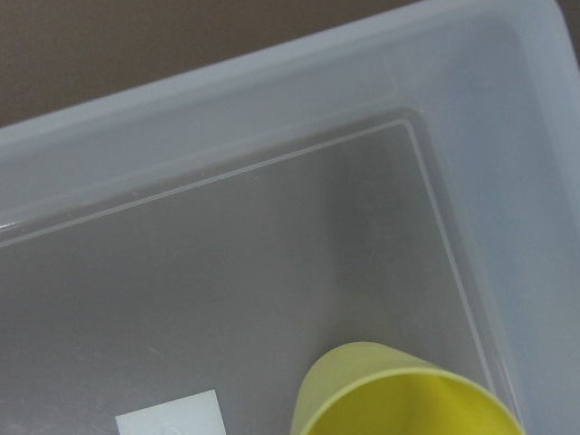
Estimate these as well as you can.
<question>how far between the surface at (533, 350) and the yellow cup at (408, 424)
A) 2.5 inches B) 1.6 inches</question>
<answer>A</answer>
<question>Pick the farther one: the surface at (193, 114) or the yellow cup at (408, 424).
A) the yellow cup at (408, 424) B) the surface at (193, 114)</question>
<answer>A</answer>
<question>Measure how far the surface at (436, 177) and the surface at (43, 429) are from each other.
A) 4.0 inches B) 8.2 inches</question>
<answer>B</answer>
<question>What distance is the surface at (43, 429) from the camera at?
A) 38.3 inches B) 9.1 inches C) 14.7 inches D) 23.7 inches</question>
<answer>B</answer>
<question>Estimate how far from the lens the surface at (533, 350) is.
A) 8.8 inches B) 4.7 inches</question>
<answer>A</answer>
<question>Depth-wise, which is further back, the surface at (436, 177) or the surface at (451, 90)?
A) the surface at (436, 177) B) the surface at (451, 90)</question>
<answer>A</answer>
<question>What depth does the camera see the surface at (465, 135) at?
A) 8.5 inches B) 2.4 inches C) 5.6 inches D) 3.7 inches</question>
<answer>A</answer>
